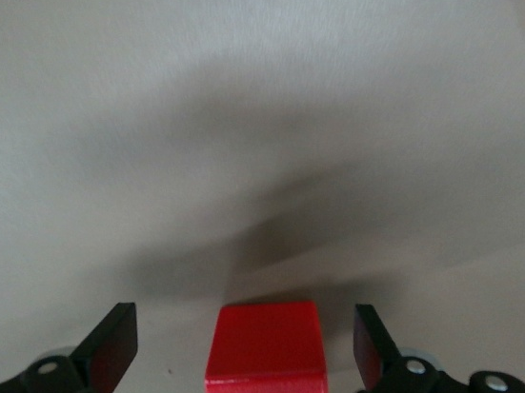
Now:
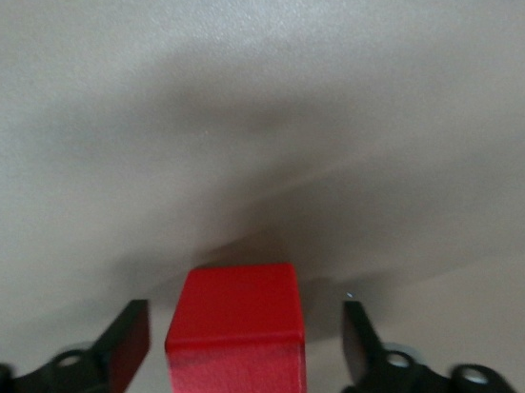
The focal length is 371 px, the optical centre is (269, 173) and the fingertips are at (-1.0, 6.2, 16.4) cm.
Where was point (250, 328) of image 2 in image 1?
[278, 366]
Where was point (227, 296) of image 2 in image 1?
[256, 333]
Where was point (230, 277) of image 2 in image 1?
[257, 314]
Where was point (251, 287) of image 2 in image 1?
[277, 325]
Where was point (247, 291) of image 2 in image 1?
[274, 329]
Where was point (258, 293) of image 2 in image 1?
[284, 331]
